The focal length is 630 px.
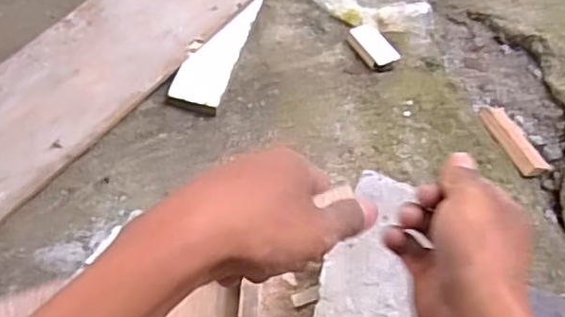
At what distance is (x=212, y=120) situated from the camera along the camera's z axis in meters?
0.796

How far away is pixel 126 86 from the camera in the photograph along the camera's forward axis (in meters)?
0.794

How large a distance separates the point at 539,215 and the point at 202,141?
1.368ft

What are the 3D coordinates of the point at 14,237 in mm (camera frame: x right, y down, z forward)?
(-298, 88, 686)

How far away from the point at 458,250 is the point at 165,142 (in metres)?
0.497

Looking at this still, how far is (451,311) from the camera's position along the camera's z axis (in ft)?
1.102

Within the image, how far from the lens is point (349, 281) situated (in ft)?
2.019

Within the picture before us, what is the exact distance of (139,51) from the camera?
819mm

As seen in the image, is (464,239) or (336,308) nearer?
(464,239)

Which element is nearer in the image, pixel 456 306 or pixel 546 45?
pixel 456 306

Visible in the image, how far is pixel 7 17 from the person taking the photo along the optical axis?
0.873 meters

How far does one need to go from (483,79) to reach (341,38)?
22.0 cm

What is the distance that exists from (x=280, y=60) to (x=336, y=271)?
349 millimetres

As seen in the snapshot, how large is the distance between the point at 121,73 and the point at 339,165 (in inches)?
11.93

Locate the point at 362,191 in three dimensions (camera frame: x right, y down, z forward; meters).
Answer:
(0.082, 0.034, 0.664)

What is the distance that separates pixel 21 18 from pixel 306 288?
1.834 ft

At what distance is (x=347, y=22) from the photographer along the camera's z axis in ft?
2.964

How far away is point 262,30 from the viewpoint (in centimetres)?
88.8

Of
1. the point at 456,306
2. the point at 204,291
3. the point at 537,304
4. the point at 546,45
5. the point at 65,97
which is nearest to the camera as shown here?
the point at 456,306

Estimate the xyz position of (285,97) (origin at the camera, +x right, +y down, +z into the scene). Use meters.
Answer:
(0.003, -0.080, 0.823)

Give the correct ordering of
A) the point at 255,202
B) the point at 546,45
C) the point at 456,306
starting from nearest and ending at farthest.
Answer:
the point at 255,202
the point at 456,306
the point at 546,45

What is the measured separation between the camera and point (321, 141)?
2.582ft

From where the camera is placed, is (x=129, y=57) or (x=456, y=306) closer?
(x=456, y=306)
